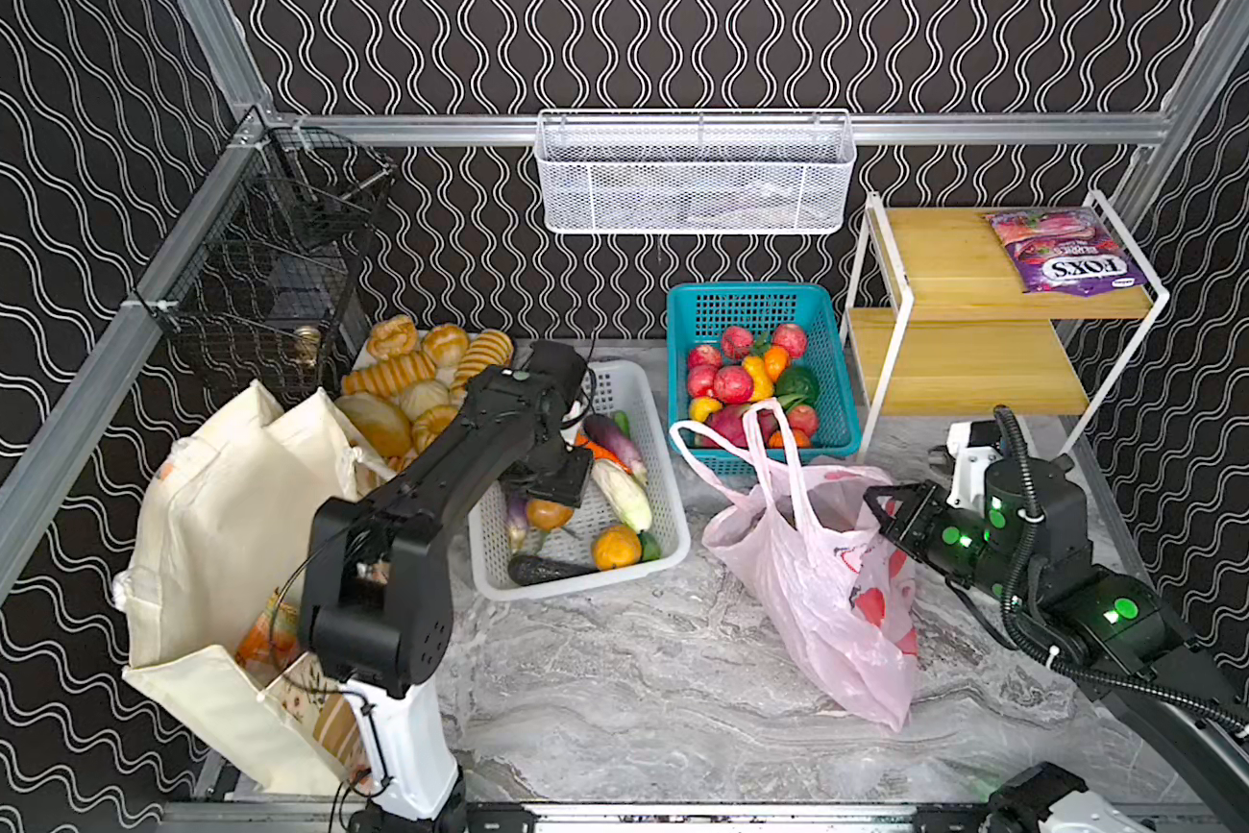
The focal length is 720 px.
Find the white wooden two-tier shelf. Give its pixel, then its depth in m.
(954, 310), 0.805 m
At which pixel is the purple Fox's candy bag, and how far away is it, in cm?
(1071, 249), 82.2 cm
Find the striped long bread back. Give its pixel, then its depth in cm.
(384, 377), 113.2 cm
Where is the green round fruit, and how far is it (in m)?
(795, 383), 1.095 m
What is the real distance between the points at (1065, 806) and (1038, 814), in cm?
2.6
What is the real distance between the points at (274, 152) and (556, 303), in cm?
45.3
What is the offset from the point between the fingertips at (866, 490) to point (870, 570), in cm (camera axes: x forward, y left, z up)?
4.4, -1.7, -9.1
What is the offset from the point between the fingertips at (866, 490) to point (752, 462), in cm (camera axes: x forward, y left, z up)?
4.6, 11.1, 2.6
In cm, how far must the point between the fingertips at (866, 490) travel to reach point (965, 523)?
12.9
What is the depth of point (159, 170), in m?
0.773
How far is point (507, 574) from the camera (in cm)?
92.2
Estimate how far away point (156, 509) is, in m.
0.708
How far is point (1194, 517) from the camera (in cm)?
91.6
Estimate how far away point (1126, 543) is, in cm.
105.0
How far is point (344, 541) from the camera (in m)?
0.498
